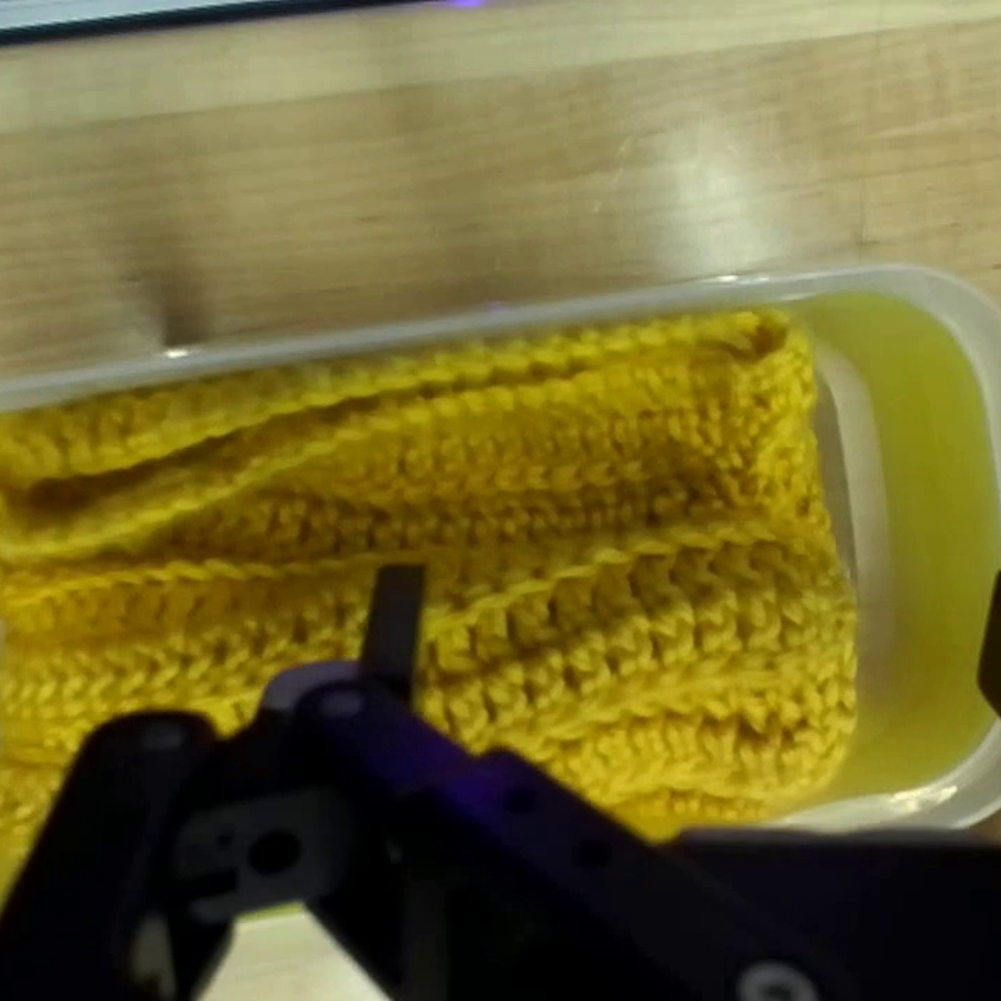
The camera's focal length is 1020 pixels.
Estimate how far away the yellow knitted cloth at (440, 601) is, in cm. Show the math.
Actual size: about 16.7 cm
Edges: (1, 654), (836, 554)
Apparent size = sqrt((836 - 1)^2 + (654 - 554)^2) = 841 px
Distance from the camera = focal length * actual size / apparent size = 1020 * 16.7 / 841 = 20.3 cm
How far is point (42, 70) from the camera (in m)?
0.238
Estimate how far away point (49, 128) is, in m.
0.239
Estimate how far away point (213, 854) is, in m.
0.107
